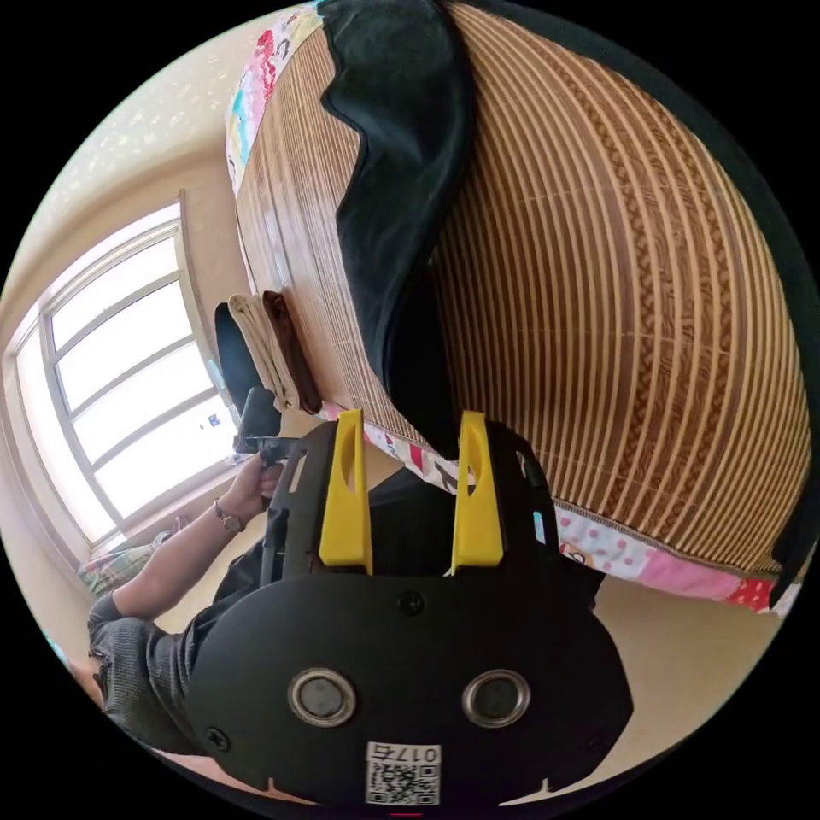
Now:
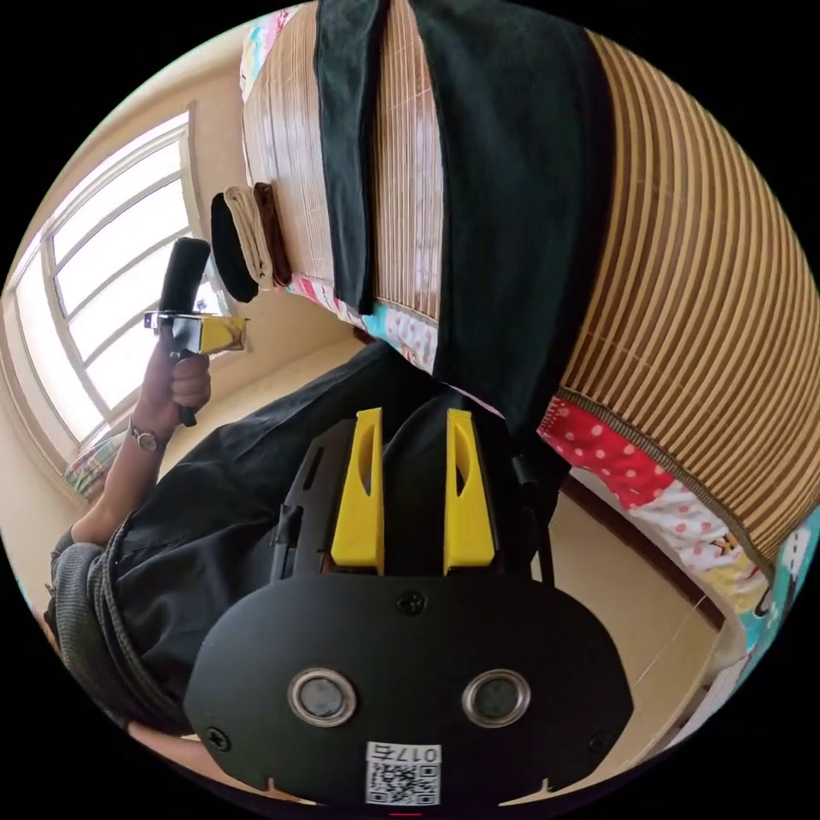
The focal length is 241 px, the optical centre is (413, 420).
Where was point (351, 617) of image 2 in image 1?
on the gripper
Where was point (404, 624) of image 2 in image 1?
on the gripper
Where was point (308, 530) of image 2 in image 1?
on the gripper
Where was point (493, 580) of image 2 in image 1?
on the gripper
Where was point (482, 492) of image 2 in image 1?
moved
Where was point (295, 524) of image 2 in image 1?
on the gripper
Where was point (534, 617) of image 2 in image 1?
on the gripper
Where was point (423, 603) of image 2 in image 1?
on the gripper
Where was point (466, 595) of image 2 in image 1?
on the gripper
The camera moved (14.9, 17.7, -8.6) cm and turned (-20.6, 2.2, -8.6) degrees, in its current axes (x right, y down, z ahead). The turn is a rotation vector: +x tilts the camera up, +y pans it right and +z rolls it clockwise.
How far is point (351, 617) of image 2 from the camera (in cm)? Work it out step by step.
In image 1: it moves with the camera, so can't triangulate
Depth by eye ≈ 4.1 cm
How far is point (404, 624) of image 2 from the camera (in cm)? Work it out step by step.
In image 1: it moves with the camera, so can't triangulate
Depth by eye ≈ 4.0 cm
